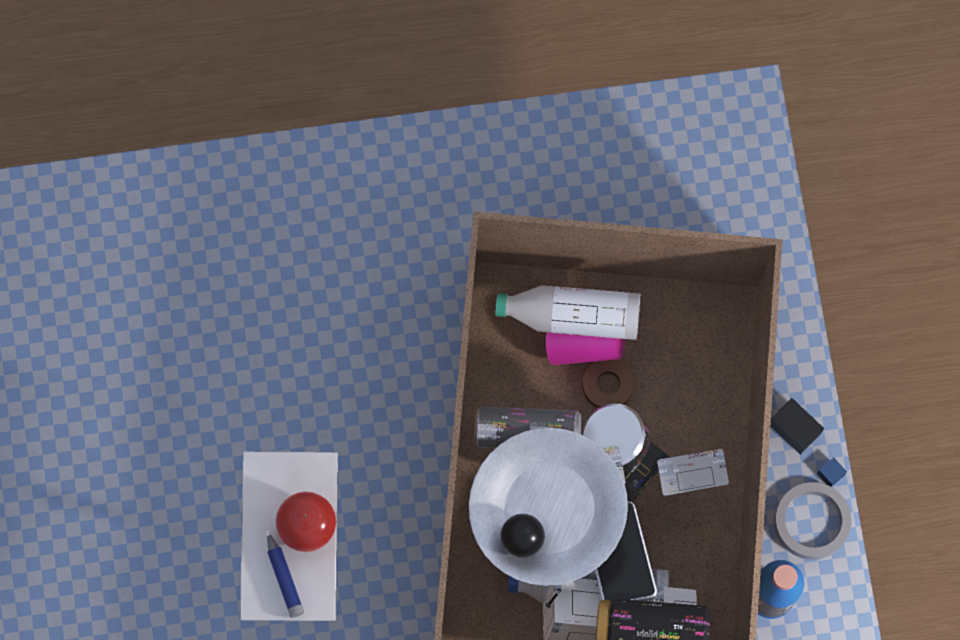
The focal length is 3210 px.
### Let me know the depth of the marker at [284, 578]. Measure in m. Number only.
4.00

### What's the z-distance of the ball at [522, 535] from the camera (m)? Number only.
4.04

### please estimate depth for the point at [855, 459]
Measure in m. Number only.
4.97

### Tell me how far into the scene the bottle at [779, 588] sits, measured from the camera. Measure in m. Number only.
4.10

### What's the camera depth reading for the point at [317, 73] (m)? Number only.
5.10

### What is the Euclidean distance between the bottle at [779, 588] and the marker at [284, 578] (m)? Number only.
0.63

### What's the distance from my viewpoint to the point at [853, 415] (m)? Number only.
4.99

